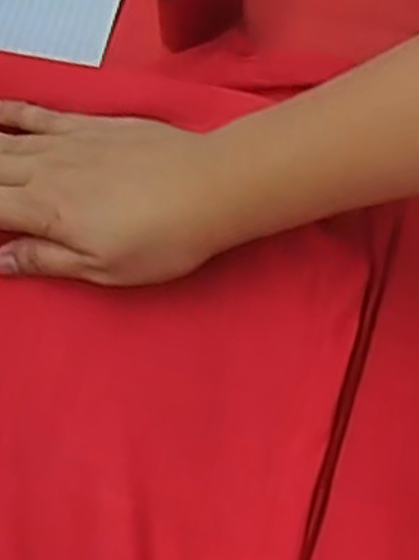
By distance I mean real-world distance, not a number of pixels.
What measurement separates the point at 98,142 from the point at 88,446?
15.1cm

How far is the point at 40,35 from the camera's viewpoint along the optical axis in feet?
1.902

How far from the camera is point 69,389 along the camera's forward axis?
0.455 m

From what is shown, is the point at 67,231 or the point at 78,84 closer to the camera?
the point at 67,231

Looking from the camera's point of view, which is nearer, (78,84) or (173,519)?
(173,519)

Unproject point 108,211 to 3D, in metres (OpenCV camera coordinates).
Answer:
(-0.049, -0.034, 0.452)

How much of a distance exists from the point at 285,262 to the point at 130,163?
93 mm

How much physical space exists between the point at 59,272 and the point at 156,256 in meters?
0.057

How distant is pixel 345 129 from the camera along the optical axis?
1.313 feet

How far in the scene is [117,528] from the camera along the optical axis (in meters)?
0.441

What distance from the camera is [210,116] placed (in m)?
0.509

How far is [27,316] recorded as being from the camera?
1.562ft

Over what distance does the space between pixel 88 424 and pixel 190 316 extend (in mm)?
73

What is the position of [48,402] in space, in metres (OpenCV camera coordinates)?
(-0.078, 0.059, 0.453)

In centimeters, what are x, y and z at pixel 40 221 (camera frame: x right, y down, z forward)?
(-8.5, -2.9, 46.6)

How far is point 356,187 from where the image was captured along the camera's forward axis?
413mm

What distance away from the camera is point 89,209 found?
17.92 inches

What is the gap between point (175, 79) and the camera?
0.520 metres

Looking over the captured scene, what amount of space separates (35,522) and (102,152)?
0.590 feet

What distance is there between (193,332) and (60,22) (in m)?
0.237
